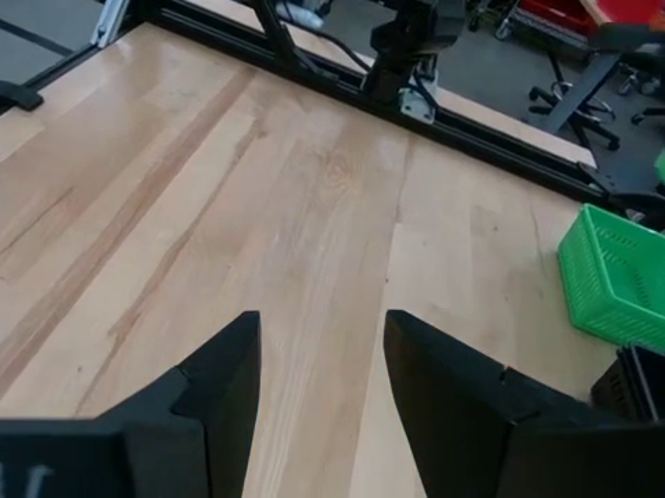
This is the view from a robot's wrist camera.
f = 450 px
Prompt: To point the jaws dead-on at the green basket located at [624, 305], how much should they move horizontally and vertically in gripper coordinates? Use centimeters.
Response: 31.4 to the right, then 13.8 down

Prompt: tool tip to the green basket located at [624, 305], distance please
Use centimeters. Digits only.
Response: 44.4

